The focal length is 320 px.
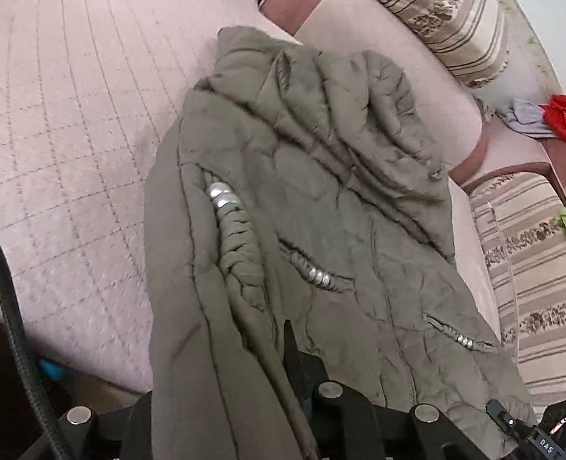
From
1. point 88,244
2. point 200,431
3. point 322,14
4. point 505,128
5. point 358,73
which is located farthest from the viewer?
point 505,128

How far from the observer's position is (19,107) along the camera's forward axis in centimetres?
18.6

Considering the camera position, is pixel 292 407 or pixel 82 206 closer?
pixel 292 407

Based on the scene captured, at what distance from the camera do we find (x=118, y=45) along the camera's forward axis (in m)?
0.290

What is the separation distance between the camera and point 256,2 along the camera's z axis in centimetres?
61.1

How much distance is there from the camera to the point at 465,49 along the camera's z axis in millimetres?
651

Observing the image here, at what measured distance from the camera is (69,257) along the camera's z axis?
18.2 centimetres

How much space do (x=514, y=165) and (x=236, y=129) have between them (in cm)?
106.4

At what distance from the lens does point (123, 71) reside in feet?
0.909

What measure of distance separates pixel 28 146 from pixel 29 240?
0.082 meters

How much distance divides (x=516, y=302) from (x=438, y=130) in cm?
53.3

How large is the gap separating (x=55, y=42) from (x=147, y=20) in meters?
0.151

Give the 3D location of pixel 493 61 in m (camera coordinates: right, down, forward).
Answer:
(0.608, -0.484, 0.648)

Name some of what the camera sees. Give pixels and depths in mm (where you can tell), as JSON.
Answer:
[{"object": "jacket", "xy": [305, 212]}, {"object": "bed", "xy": [24, 110], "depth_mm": 188}]

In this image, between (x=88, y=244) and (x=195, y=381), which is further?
(x=88, y=244)

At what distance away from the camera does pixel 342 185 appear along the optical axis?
0.278m

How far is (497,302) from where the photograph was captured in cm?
73.1

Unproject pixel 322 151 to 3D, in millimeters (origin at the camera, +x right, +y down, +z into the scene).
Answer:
(35, -68, 267)
